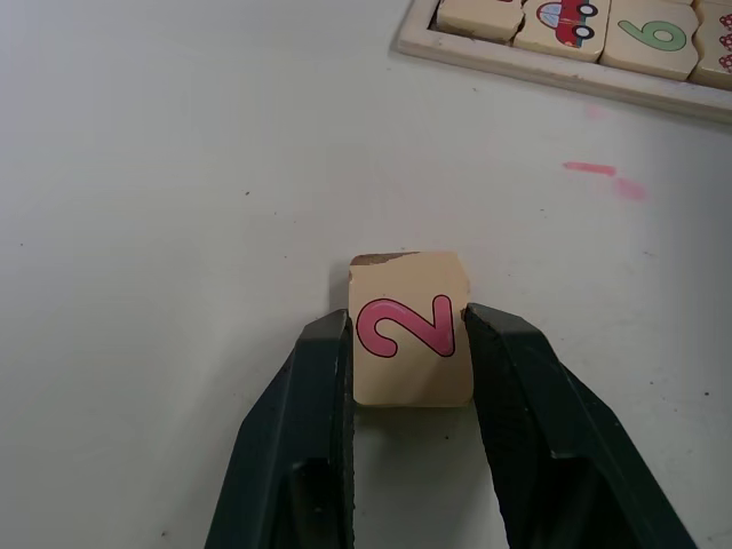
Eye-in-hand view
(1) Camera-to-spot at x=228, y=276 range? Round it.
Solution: 4 inches
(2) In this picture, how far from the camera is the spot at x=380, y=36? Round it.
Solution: 6 inches
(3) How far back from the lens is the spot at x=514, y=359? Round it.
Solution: 3 inches
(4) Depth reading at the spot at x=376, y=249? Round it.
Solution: 4 inches
